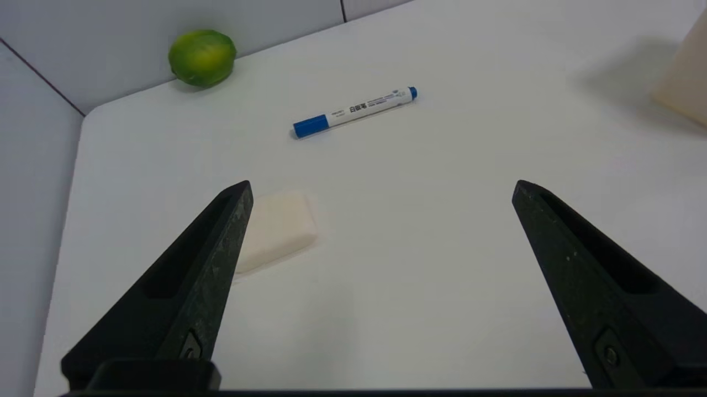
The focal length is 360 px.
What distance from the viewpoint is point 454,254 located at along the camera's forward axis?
0.30 metres

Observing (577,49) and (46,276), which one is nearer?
(46,276)

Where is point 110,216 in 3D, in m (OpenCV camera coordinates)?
(-0.271, 0.017, 0.394)

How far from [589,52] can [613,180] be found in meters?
0.18

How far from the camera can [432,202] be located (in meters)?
0.34

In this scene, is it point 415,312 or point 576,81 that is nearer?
point 415,312

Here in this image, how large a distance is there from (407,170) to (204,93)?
1.013 ft

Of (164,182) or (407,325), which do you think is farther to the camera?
(164,182)

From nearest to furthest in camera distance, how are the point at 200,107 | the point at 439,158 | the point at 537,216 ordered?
the point at 537,216 → the point at 439,158 → the point at 200,107

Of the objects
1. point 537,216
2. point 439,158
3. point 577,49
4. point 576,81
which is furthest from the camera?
point 577,49

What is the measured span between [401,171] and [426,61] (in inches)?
6.83

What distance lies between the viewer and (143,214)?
0.39 meters

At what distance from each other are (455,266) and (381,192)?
0.10 m

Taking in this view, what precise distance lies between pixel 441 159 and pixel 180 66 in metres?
0.35

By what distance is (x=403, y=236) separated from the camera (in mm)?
322

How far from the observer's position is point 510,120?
37.3cm

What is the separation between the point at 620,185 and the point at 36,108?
2.094ft

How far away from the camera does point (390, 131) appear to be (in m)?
0.39

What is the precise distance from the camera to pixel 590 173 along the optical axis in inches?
12.79

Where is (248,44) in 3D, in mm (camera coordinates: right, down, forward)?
(-150, -225, 508)

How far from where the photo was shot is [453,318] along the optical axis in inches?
10.90

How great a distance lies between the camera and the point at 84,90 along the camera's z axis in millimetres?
484

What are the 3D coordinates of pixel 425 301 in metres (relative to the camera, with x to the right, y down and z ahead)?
(0.058, 0.081, 0.288)
